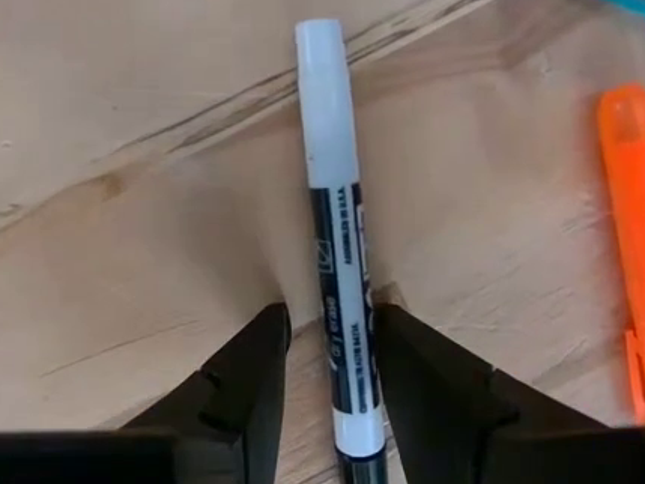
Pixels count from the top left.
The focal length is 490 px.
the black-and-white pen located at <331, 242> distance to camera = 0.09 meters
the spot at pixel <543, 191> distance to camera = 0.09 meters
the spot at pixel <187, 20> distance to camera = 0.08 meters
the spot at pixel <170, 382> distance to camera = 0.10 meters
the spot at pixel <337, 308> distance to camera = 0.09 meters
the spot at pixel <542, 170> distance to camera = 0.09 meters
